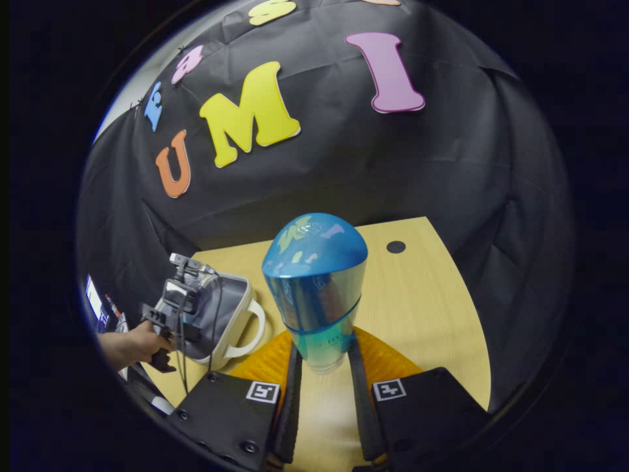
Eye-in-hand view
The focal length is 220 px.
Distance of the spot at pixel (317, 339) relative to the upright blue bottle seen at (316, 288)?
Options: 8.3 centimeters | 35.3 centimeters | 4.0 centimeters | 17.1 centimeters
4.0 centimeters
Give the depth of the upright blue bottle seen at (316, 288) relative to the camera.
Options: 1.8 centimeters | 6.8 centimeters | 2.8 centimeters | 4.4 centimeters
6.8 centimeters
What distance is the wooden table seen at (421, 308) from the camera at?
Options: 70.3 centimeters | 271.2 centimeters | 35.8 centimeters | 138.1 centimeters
35.8 centimeters
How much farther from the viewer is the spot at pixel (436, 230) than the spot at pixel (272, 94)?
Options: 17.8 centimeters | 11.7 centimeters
17.8 centimeters
